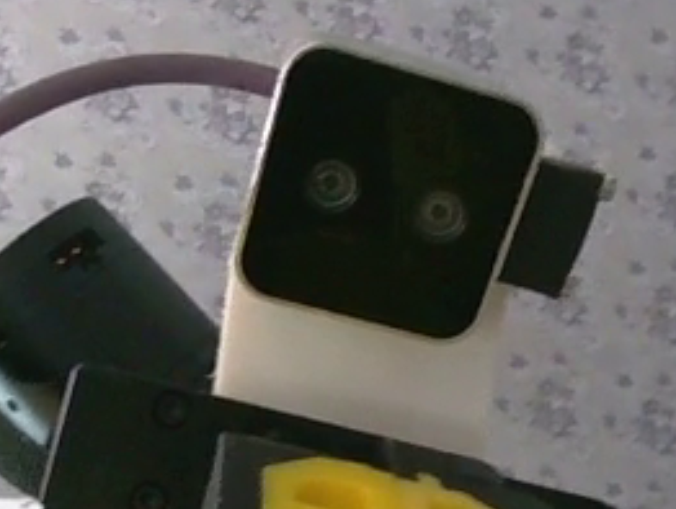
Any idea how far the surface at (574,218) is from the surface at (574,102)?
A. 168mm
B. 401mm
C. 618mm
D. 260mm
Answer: C. 618mm
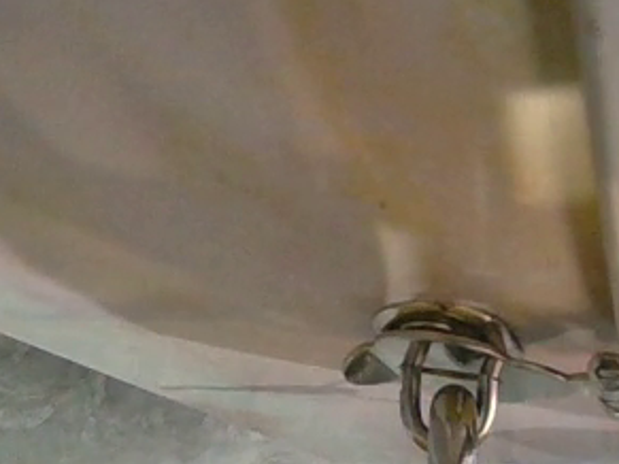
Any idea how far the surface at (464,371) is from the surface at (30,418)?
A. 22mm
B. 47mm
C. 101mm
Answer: C. 101mm
